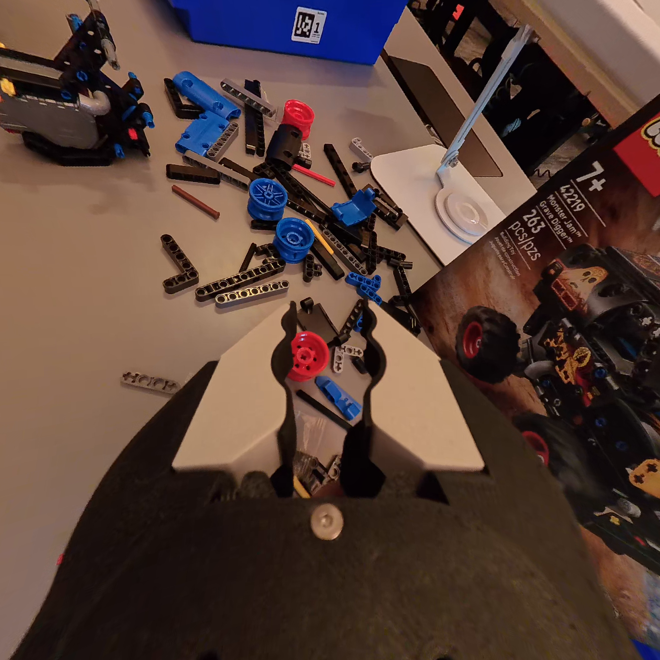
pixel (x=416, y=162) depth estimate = 35 cm.
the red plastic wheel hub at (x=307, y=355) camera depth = 19 cm.
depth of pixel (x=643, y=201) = 12 cm.
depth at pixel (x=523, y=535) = 5 cm.
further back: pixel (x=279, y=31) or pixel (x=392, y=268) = Pixel (x=279, y=31).
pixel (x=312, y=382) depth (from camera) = 20 cm.
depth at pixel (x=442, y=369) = 9 cm.
